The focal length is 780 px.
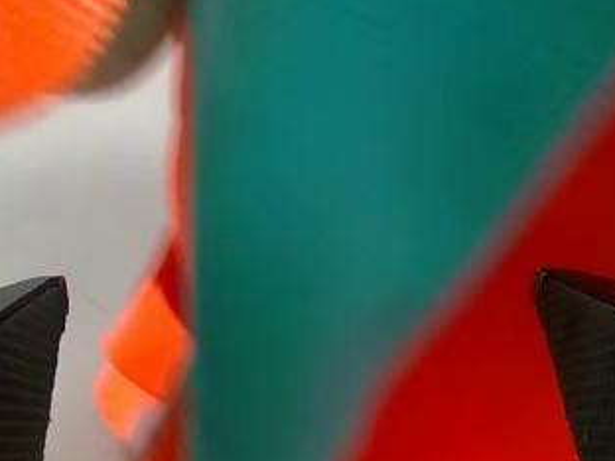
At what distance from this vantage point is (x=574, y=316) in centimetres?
9.6

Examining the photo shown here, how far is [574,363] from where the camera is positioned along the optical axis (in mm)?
96

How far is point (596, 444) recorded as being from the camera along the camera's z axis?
0.092m

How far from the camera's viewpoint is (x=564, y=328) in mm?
97

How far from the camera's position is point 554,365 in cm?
10.1
